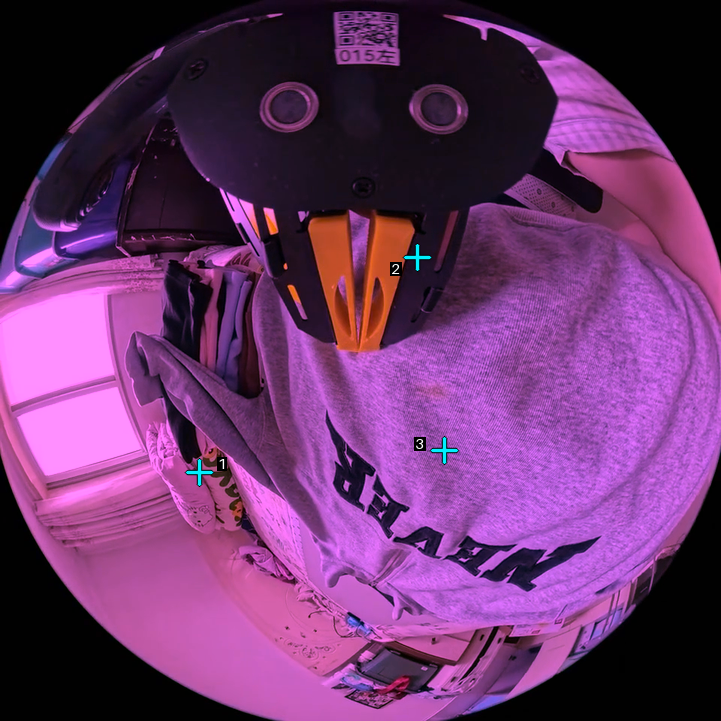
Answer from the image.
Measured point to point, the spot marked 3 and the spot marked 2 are 14 cm apart.
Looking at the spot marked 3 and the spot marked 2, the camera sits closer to the spot marked 2.
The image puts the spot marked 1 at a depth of 90 cm.
